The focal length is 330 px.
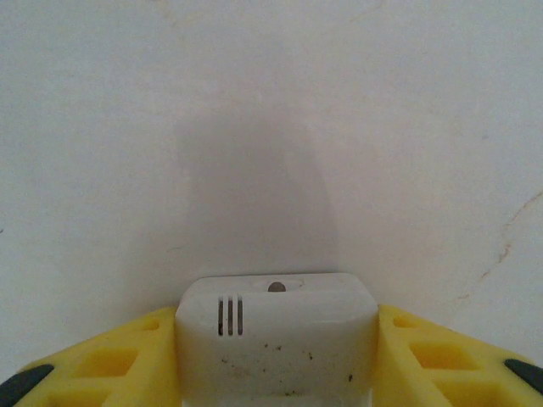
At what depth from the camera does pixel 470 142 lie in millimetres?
99

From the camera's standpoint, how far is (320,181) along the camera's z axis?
0.311ft

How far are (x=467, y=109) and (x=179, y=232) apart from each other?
0.297 ft

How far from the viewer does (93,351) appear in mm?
68

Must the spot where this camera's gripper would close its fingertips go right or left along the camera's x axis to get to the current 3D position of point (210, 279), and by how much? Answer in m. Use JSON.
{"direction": "left", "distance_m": 0.019}

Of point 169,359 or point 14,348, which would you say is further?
point 14,348

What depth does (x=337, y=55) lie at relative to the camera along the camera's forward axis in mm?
90

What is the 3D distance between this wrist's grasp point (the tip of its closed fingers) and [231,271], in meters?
0.020

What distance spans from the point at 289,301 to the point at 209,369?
0.024 metres

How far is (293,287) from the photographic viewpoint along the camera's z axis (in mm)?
84

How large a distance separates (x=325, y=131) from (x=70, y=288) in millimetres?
83

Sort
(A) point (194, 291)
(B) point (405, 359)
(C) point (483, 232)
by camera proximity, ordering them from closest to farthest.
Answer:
(B) point (405, 359) → (A) point (194, 291) → (C) point (483, 232)

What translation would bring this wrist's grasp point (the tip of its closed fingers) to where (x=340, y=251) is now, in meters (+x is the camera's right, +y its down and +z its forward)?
(0.019, -0.021, 0.005)

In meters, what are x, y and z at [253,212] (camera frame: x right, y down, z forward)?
(-0.005, 0.003, 0.094)

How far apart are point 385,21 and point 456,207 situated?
0.190 feet

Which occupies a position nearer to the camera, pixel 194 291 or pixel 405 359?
pixel 405 359

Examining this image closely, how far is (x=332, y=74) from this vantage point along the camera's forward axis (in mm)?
91

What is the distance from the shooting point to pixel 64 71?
8.3 centimetres

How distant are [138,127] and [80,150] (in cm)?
1.6

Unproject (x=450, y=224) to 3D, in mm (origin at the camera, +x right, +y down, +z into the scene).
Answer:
(55, 7, 102)

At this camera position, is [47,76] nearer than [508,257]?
Yes

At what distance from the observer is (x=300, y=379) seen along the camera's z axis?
7.7cm

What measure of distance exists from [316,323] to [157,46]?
78 mm

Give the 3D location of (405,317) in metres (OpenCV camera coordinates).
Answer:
(0.033, 0.028, 0.082)

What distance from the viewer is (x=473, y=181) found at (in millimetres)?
101

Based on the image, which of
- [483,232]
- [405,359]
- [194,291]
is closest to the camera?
[405,359]
